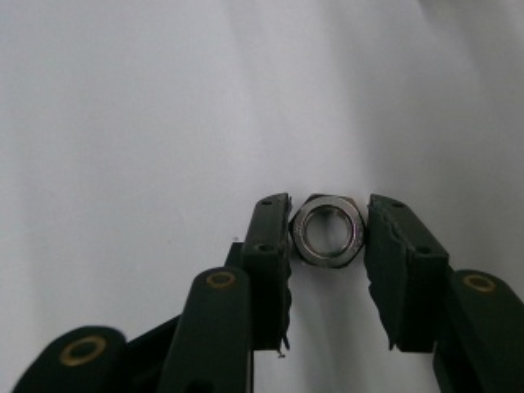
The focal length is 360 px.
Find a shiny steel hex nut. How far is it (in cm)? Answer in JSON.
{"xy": [320, 203], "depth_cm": 9.2}
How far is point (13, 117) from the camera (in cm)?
12.9
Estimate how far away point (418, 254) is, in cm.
6.8
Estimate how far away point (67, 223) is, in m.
0.123
